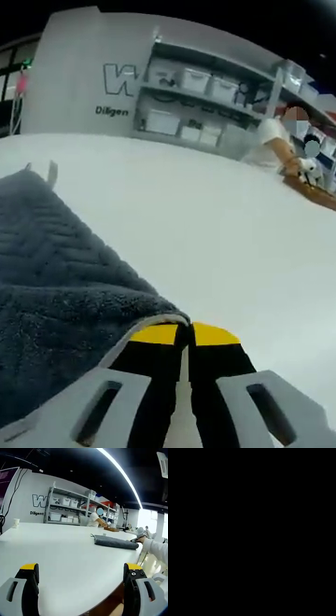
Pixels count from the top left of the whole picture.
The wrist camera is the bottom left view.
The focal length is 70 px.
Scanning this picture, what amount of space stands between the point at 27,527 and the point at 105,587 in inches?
30.83

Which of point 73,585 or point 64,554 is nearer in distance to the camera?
point 73,585

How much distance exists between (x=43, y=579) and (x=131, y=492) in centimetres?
498.7

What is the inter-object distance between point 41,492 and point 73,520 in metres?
1.69

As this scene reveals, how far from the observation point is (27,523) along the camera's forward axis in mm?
814

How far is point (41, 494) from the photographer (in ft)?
6.96

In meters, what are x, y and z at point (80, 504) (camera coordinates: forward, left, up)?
(3.183, 0.142, 1.241)

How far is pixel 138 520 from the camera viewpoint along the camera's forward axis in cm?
477.4

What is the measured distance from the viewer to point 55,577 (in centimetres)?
14.4

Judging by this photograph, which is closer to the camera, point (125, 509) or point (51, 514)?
point (51, 514)

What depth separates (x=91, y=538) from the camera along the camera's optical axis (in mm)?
621

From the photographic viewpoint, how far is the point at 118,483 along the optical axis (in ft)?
9.48

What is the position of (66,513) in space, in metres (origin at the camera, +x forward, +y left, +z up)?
(2.875, 0.697, 0.745)

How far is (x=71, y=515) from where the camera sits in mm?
2993

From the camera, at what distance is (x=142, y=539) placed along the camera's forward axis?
0.46 m

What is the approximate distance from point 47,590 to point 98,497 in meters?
3.77

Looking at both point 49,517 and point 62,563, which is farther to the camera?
point 49,517

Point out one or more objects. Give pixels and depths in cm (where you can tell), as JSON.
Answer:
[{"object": "person", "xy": [96, 518]}, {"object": "dark grey folded towel", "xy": [115, 542], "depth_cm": 44.9}, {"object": "paper cup", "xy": [16, 522]}, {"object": "white table", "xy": [65, 549], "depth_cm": 31.5}]
